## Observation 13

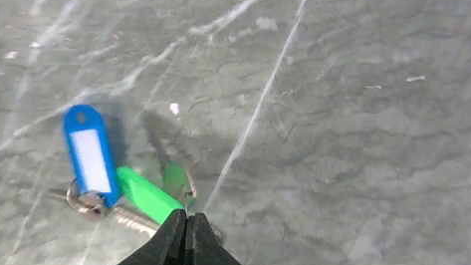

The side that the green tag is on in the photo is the left.
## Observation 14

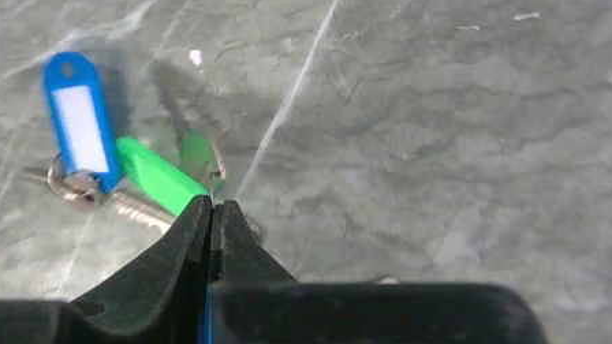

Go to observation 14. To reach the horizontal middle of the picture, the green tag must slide right.
